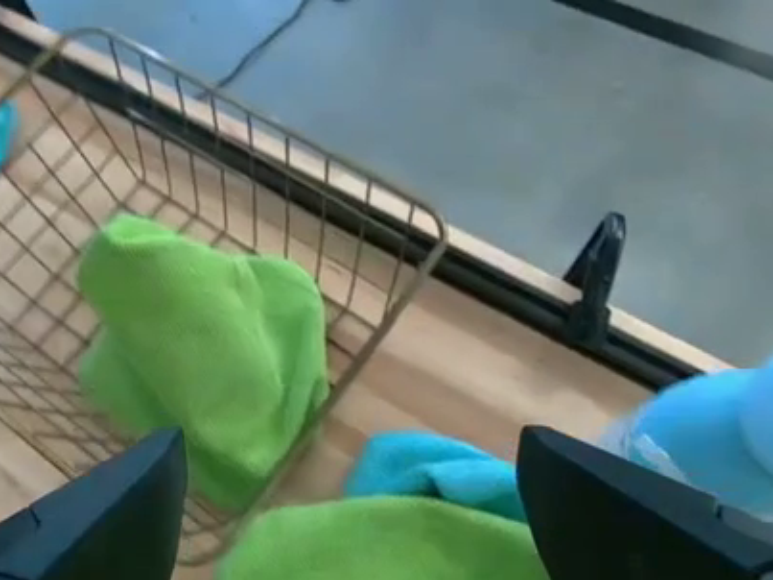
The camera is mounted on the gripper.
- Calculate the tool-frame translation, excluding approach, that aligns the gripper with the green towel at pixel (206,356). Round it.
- 6 centimeters left / 7 centimeters down
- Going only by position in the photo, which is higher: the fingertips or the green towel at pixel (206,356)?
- the green towel at pixel (206,356)
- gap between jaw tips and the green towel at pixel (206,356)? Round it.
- 24 centimeters
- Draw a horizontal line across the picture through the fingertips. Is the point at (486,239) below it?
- no
